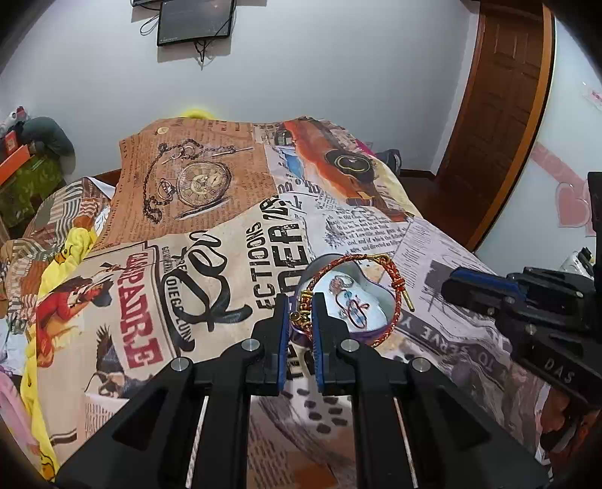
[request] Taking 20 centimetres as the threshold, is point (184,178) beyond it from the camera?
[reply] yes
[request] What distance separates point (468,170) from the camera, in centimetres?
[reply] The range from the camera to point (468,170) is 150.2 centimetres.
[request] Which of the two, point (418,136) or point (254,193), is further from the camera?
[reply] Of point (418,136) and point (254,193), the more distant from the viewpoint is point (418,136).
